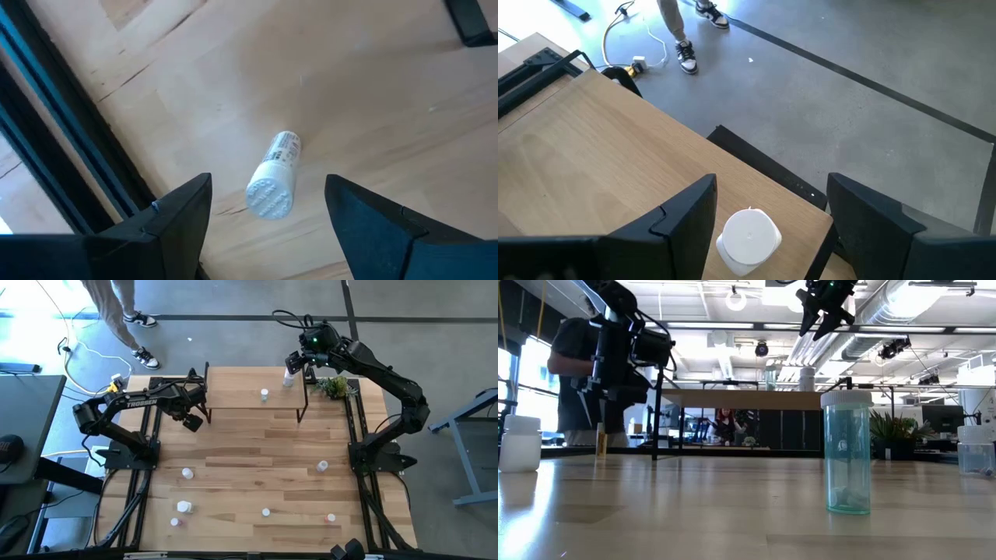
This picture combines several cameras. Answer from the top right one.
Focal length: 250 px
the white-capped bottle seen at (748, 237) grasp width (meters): 0.050
